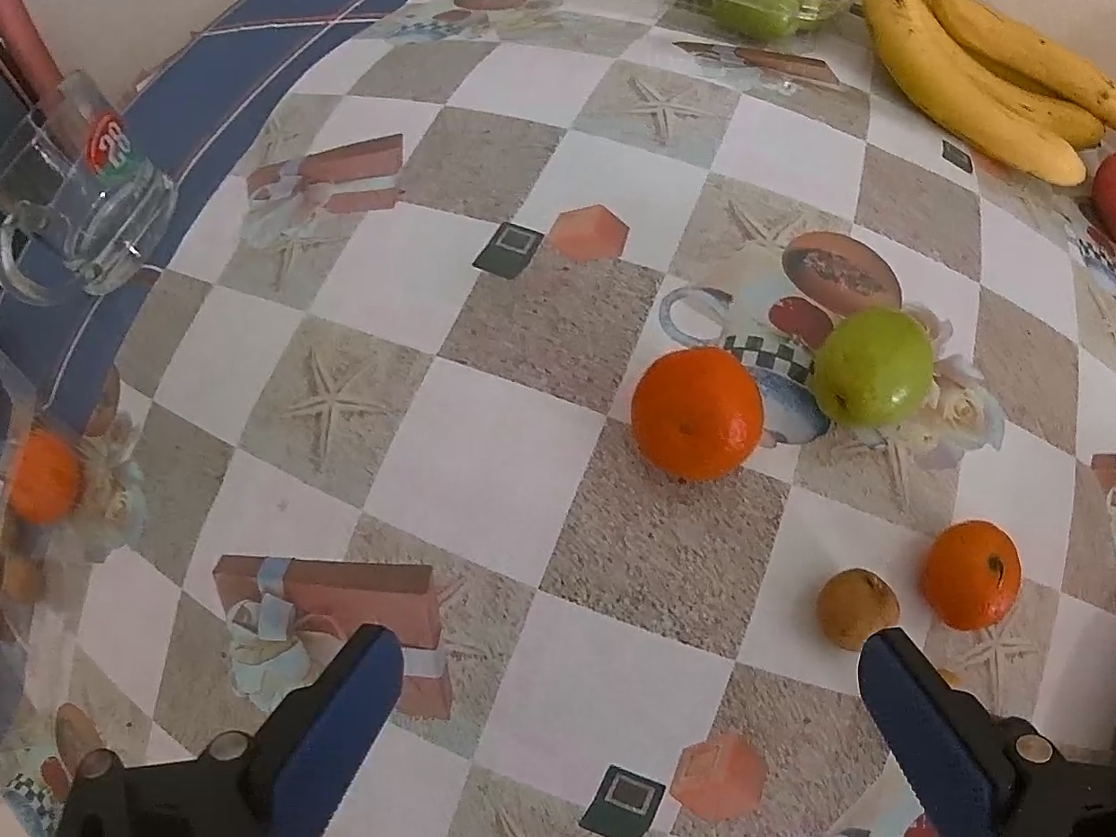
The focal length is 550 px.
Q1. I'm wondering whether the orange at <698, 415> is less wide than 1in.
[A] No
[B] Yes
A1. [A] No

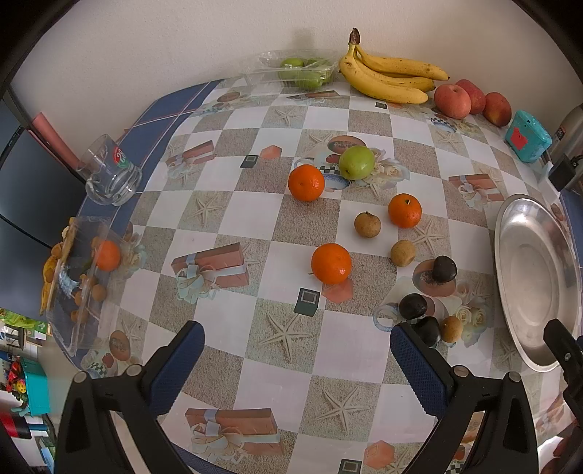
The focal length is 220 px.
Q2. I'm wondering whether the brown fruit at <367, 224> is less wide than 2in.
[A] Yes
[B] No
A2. [A] Yes

